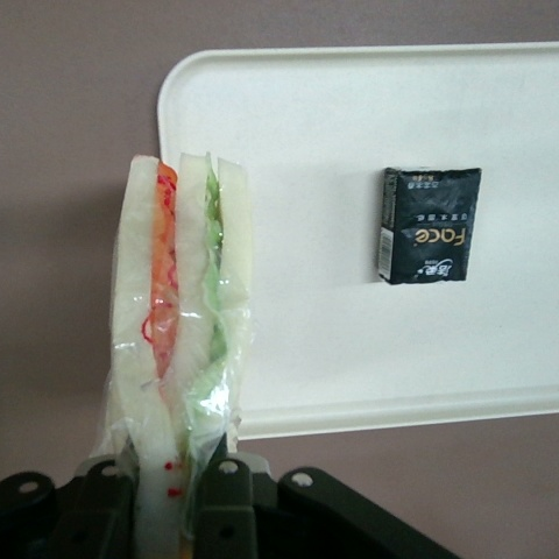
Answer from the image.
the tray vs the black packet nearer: the black packet
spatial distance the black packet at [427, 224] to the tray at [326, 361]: 4.9 inches
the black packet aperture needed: 2.2 inches
